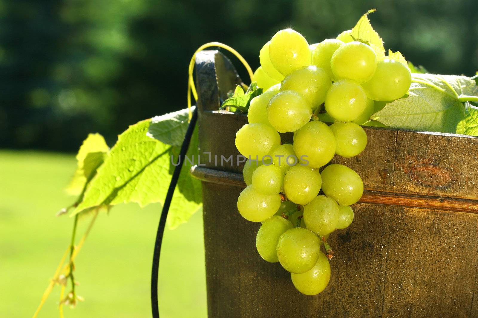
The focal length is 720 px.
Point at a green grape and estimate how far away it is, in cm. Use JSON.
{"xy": [388, 81], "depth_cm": 35.1}
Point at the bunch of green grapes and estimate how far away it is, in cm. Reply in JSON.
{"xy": [316, 143], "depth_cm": 33.5}
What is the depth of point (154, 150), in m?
0.49
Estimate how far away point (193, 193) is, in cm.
49.9
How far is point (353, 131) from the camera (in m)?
0.34
